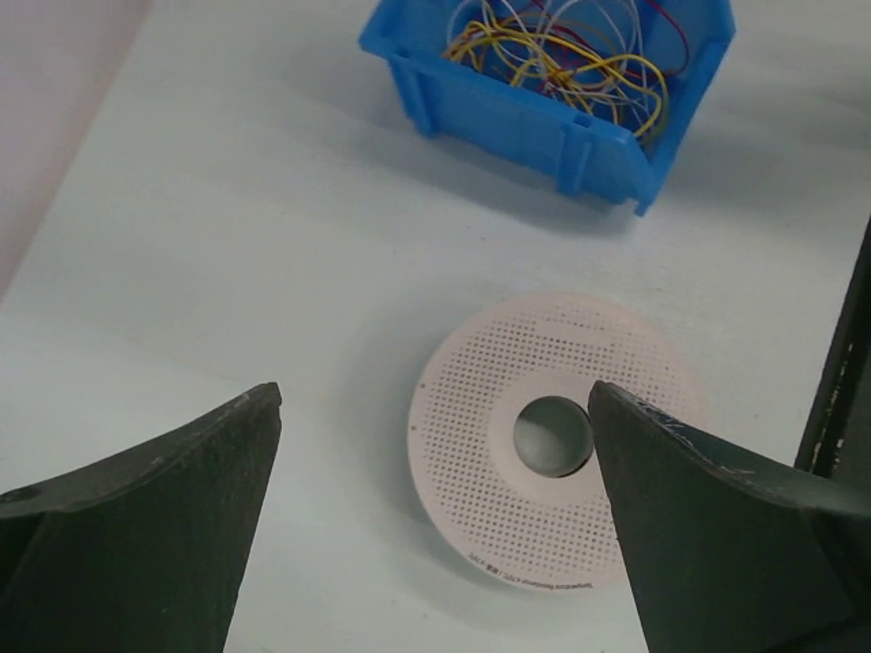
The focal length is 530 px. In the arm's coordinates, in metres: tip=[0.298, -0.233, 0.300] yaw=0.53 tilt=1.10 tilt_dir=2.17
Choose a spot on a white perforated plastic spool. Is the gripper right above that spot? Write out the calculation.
White perforated plastic spool: pixel (534, 529)
Spot straight below the gripper: (486, 422)
Gap right in the image ~ 0.029 m
Gap up in the image ~ -0.071 m
Image right, in the arm's axes = (cos(yaw), sin(yaw)) = (cos(0.53), sin(0.53)) = (0.863, 0.506)
Image up, in the arm's axes = (-sin(yaw), cos(yaw)) = (-0.506, 0.863)
Move = gap right * image right + gap up * image up = 0.029 * (0.863, 0.506) + (-0.071) * (-0.506, 0.863) = (0.061, -0.047) m
New position = tip + move = (0.298, -0.233) + (0.061, -0.047) = (0.359, -0.280) m
Length of the move = sqrt(0.061**2 + (-0.047)**2) = 0.077 m
Lined up (within 0.02 m)? 0.077 >= 0.02, so no
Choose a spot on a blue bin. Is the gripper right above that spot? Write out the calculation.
Blue bin: pixel (588, 153)
Spot straight below the gripper: (486, 422)
Gap right in the image ~ 0.079 m
Gap up in the image ~ 0.183 m
Image right, in the arm's axes = (cos(yaw), sin(yaw)) = (cos(0.53), sin(0.53)) = (0.863, 0.506)
Image up, in the arm's axes = (-sin(yaw), cos(yaw)) = (-0.506, 0.863)
Move = gap right * image right + gap up * image up = 0.079 * (0.863, 0.506) + 0.183 * (-0.506, 0.863) = (-0.024, 0.198) m
New position = tip + move = (0.298, -0.233) + (-0.024, 0.198) = (0.274, -0.035) m
Length of the move = sqrt((-0.024)**2 + 0.198**2) = 0.199 m
Lined up (within 0.02 m)? 0.199 >= 0.02, so no
